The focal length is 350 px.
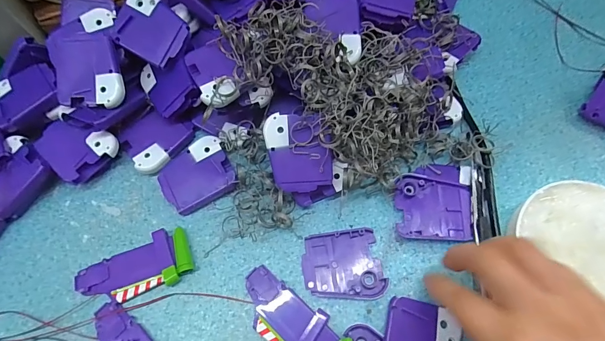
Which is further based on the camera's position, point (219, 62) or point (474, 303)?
point (219, 62)

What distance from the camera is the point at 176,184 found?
298 millimetres

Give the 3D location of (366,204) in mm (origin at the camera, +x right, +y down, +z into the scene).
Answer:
(54, 29, 298)

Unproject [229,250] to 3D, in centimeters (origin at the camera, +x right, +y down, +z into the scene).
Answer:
(-6.0, 6.5, 28.7)

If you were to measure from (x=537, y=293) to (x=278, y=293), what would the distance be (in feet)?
0.544

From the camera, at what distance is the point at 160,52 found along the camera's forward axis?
0.299 meters

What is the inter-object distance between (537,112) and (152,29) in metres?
0.352

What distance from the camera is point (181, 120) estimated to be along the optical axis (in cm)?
32.7

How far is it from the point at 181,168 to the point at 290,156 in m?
0.099

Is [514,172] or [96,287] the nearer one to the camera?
[96,287]

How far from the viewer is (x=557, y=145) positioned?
309 mm

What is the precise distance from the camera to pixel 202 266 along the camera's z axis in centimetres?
28.2

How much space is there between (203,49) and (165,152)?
0.096 metres

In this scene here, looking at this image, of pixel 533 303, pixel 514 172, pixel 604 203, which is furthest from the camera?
pixel 514 172

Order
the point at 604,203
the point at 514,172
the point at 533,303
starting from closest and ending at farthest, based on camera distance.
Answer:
the point at 533,303 → the point at 604,203 → the point at 514,172

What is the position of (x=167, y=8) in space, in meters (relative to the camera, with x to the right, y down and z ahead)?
(-0.116, -0.139, 0.302)

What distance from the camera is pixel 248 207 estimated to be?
29.5cm

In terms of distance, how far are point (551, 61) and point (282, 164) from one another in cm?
29.1

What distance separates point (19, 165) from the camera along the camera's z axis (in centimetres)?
29.3

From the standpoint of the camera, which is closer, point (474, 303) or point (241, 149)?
point (474, 303)

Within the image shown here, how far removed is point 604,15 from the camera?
14.49 inches

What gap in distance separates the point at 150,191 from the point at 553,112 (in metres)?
0.373

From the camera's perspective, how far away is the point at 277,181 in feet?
0.919
